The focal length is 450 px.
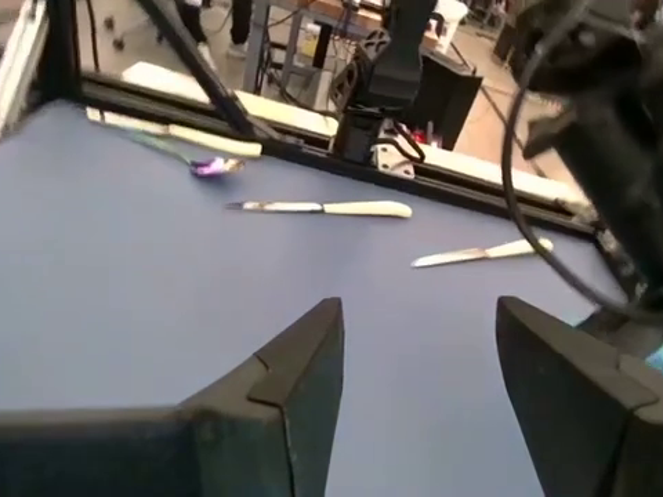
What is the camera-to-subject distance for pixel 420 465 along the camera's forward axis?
294 mm

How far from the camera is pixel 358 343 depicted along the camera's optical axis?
0.367 meters

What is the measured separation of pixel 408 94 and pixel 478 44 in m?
4.572

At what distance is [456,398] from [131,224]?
319 millimetres

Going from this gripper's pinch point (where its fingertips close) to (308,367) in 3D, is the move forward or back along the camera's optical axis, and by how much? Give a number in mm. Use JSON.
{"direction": "back", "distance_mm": 37}

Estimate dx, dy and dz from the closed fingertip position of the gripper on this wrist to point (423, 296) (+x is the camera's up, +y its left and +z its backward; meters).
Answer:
(-0.028, -0.069, -0.325)

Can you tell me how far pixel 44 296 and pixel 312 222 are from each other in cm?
24.4

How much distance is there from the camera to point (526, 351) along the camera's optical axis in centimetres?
8.5

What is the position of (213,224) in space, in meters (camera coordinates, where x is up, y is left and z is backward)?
(0.024, 0.113, -0.448)

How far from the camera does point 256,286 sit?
394mm

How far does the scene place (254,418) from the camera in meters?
0.054

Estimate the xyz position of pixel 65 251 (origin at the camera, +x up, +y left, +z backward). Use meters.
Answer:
(-0.003, 0.210, -0.377)

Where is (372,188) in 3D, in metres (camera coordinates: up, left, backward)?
(0.078, -0.054, -0.580)

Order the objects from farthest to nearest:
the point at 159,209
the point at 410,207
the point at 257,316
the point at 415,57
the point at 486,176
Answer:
the point at 486,176 > the point at 410,207 > the point at 415,57 > the point at 159,209 > the point at 257,316

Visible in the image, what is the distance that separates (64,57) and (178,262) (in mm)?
327

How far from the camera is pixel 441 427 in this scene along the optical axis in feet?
1.051

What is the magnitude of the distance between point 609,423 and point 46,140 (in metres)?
0.568

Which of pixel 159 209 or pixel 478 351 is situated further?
pixel 159 209

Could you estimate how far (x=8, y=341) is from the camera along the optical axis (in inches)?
12.03

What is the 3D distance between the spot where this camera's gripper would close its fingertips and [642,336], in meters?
0.191

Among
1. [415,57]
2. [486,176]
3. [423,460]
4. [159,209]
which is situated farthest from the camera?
[486,176]

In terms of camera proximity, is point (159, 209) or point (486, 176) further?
point (486, 176)

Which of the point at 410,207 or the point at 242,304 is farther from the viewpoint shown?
the point at 410,207

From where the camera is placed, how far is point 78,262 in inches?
14.60

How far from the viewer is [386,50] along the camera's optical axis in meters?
0.484

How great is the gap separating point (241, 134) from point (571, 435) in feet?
1.823

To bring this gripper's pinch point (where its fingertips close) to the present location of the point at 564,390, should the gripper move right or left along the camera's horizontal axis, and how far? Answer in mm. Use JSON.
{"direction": "right", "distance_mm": 18}
